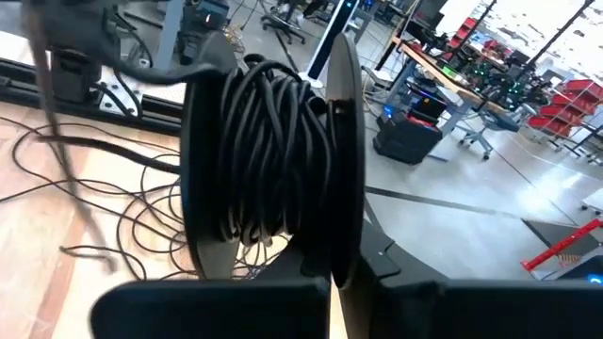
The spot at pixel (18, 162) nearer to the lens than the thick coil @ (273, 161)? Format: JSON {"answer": false}
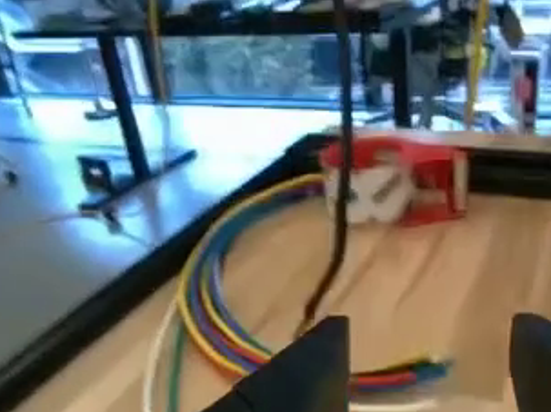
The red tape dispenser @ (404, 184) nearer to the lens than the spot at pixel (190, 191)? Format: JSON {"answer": true}
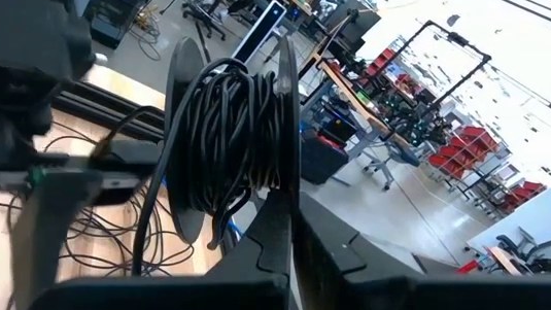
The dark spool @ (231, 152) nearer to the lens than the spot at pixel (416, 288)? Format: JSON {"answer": false}
